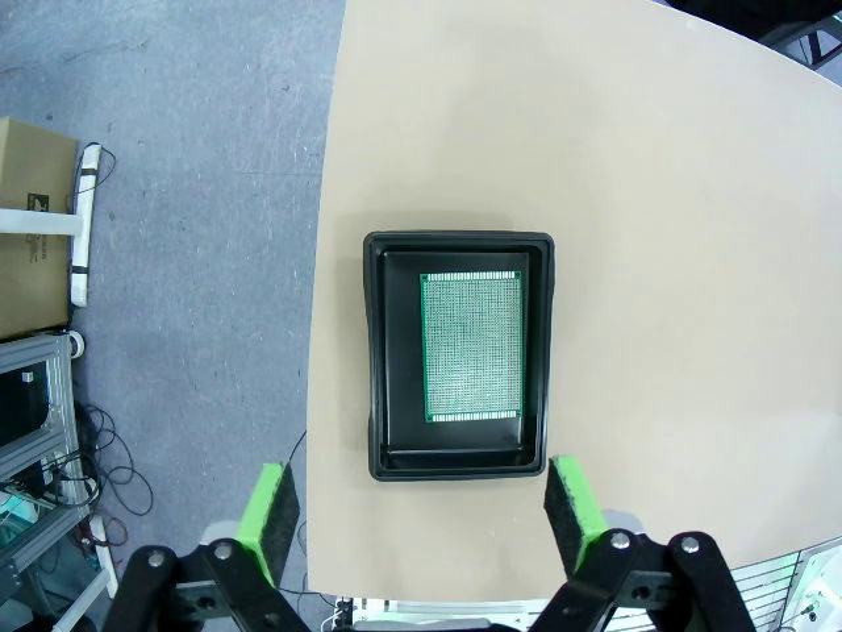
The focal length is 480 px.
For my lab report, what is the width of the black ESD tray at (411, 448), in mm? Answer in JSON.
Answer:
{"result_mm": 132}
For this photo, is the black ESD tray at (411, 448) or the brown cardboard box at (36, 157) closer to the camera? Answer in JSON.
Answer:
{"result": "black ESD tray"}
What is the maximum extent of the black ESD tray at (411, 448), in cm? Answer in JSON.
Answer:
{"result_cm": 18.7}
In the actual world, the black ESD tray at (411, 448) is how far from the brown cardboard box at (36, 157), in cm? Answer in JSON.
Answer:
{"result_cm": 131.5}
